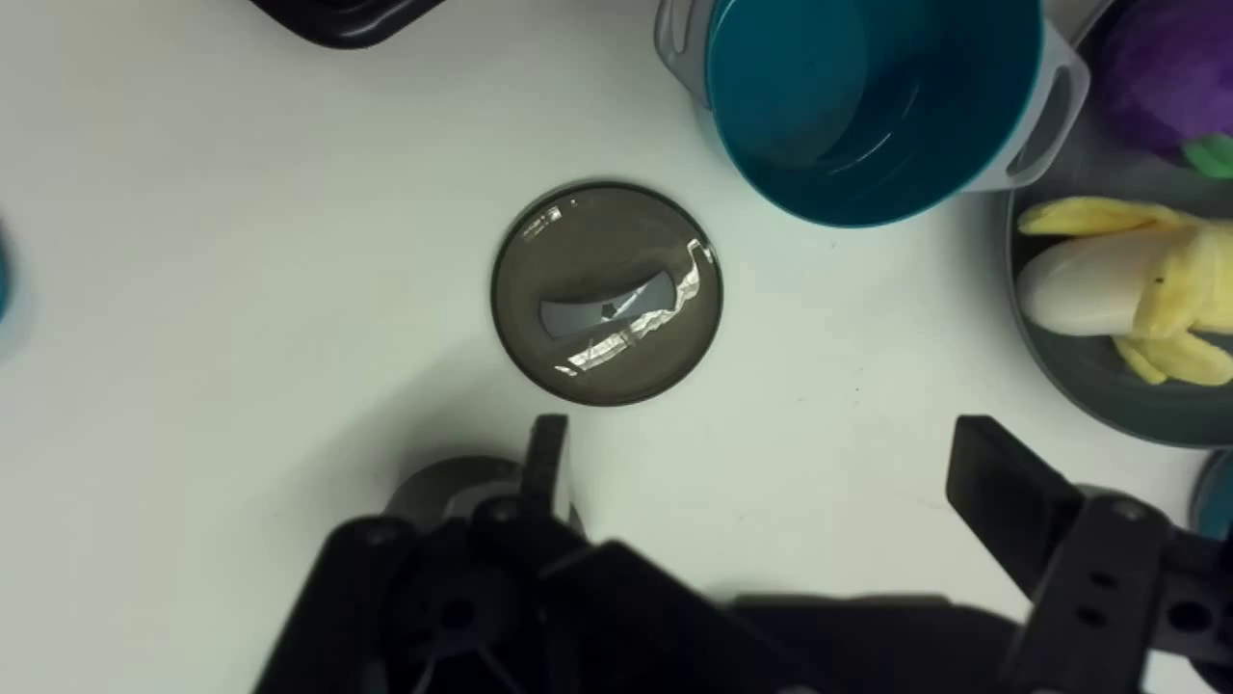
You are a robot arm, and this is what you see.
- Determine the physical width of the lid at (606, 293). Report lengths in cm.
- 11.4 centimetres
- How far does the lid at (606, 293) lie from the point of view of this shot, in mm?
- 344 millimetres
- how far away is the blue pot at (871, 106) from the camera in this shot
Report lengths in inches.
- 12.4 inches
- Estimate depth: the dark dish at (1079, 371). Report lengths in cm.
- 35.1 centimetres
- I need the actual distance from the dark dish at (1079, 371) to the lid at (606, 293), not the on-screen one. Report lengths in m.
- 0.238 metres
